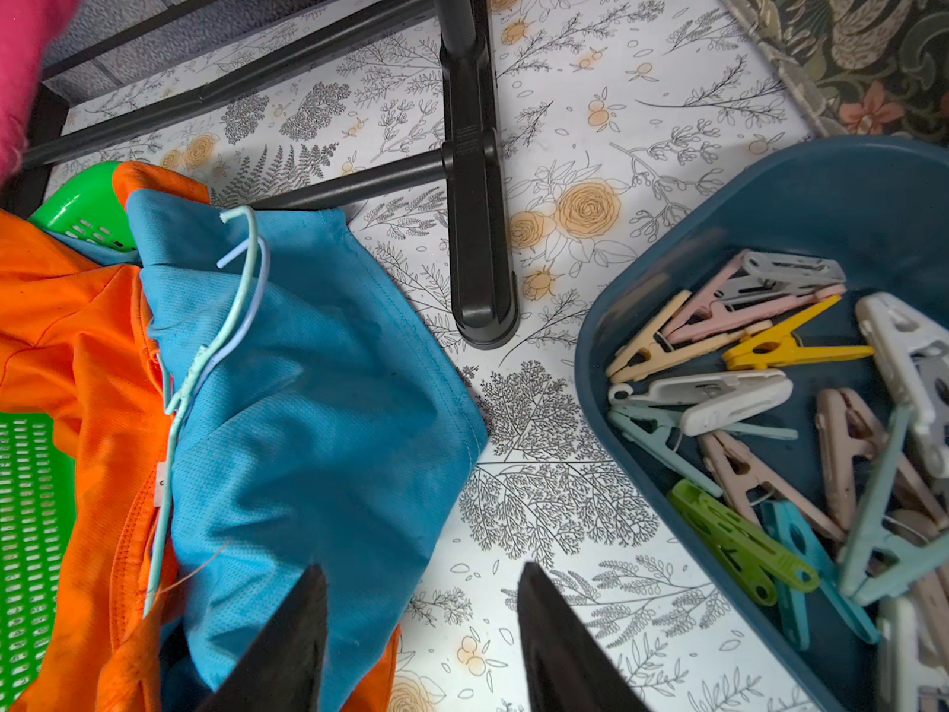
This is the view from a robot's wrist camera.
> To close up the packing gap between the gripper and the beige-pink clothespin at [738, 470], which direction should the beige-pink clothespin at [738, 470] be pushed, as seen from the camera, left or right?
left
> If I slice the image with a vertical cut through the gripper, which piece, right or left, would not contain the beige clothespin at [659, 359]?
left
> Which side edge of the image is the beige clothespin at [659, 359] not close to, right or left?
left
